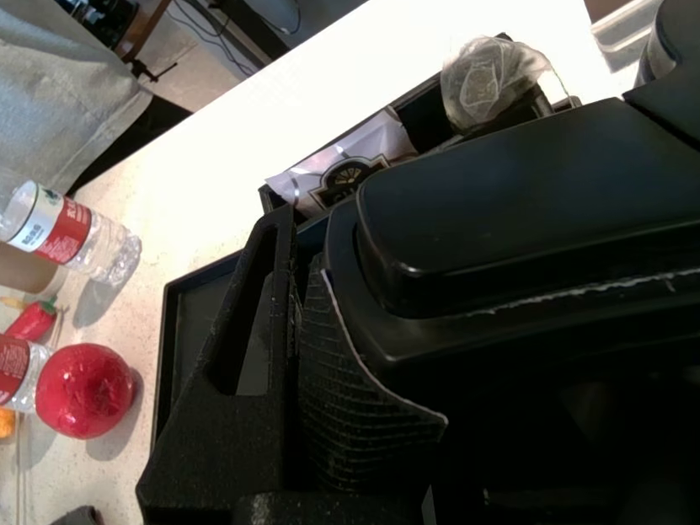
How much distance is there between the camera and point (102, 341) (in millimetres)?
533

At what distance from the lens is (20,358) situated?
0.47 meters

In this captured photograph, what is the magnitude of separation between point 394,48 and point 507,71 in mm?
222

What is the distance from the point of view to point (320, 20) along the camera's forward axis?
69.15 inches

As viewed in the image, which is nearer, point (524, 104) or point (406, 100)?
point (524, 104)

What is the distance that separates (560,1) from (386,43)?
13.9cm

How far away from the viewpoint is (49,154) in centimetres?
70.5

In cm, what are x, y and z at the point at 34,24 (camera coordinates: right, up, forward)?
(-39.3, 29.7, 63.5)

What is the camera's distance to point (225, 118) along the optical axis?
0.56 metres

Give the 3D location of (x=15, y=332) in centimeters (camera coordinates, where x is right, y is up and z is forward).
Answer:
(-37.2, -7.8, 57.1)

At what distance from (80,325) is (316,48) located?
380 mm

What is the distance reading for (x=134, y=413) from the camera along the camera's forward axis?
46.3cm

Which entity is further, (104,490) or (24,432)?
(24,432)

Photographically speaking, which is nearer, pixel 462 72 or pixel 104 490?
pixel 462 72

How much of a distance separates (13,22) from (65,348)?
0.43m

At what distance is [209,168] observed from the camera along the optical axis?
1.768 feet

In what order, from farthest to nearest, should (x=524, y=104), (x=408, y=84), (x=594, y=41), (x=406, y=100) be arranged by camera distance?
(x=408, y=84), (x=594, y=41), (x=406, y=100), (x=524, y=104)

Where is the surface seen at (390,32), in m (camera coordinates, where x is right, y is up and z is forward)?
(0.033, 0.196, 0.464)

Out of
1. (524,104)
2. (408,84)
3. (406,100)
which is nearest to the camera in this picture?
(524,104)

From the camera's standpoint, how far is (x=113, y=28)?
1.00 m

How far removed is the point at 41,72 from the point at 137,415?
1.553 feet

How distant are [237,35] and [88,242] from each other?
105.1 centimetres

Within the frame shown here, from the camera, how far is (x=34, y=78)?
0.65m
